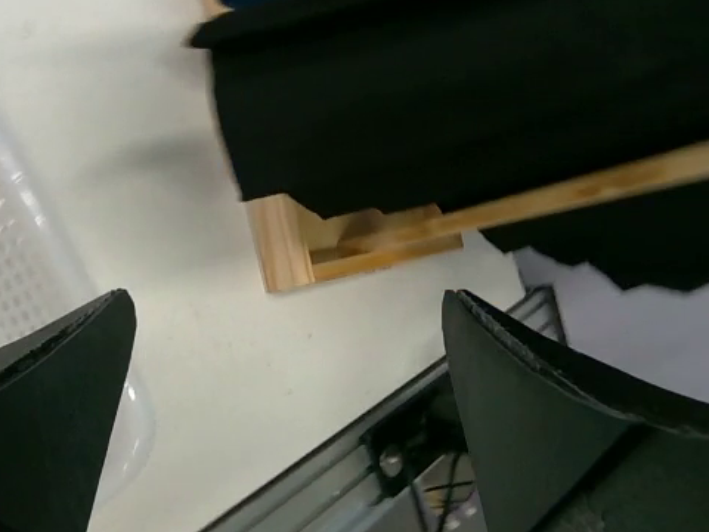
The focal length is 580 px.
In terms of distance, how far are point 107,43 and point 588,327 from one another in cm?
70.5

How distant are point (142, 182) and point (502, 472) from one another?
1.344ft

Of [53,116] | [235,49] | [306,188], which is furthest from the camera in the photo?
[53,116]

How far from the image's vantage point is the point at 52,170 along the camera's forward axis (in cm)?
40.5

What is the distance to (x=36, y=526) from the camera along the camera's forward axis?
95 mm

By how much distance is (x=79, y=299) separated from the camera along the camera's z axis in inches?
12.23

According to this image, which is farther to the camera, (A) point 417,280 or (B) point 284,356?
(A) point 417,280

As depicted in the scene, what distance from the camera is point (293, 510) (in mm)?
507

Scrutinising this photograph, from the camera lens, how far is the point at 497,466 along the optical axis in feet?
0.371

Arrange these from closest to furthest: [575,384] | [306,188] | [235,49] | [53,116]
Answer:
1. [575,384]
2. [235,49]
3. [306,188]
4. [53,116]

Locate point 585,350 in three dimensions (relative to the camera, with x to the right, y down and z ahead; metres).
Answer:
(0.324, 0.119, 0.850)

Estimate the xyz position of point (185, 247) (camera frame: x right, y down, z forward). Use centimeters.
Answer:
(-14.0, -1.5, 47.2)

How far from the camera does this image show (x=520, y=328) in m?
0.116

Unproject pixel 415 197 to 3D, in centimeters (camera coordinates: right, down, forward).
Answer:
(4.0, -4.5, 38.4)

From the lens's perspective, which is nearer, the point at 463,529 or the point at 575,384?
the point at 575,384

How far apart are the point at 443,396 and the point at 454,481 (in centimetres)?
9.8

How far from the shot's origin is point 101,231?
0.425m

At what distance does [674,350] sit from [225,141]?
0.692 meters

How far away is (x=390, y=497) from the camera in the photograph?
588mm

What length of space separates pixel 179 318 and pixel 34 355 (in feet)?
1.223

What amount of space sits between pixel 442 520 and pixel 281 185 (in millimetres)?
466

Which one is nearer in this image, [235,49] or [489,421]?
[489,421]

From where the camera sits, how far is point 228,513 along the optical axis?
465 mm
